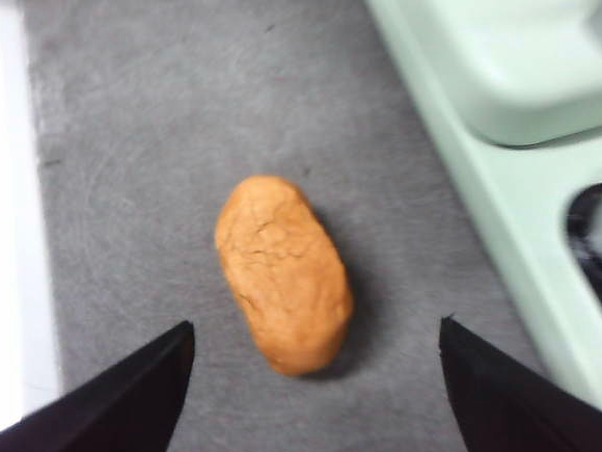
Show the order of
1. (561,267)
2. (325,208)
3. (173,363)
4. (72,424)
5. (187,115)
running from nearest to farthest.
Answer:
(72,424) → (173,363) → (561,267) → (325,208) → (187,115)

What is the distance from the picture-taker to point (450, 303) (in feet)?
0.768

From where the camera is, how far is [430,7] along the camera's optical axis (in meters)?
0.206

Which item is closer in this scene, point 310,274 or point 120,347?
point 310,274

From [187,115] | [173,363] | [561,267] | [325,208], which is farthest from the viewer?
[187,115]

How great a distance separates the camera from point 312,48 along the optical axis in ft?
0.994

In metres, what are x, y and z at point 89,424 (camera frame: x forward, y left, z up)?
(0.077, 0.034, -0.032)

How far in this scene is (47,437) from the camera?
73 mm

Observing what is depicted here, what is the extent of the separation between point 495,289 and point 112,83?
25.3 centimetres

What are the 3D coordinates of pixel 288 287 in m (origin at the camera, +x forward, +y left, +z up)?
(0.194, 0.005, -0.025)

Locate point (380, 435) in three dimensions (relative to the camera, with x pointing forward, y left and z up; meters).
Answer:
(0.211, -0.036, -0.095)

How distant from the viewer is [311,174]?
26.6 cm

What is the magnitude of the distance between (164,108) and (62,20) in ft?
0.342

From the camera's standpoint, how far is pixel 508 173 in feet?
0.653

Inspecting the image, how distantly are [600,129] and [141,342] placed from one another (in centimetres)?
23.5

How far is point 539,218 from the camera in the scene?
19.0cm

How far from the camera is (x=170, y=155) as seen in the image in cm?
27.3

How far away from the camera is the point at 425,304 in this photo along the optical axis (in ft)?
0.769

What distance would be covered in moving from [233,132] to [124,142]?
63 millimetres

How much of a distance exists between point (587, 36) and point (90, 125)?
25.9cm

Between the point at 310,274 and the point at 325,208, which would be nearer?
the point at 310,274

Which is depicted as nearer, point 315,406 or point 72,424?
point 72,424
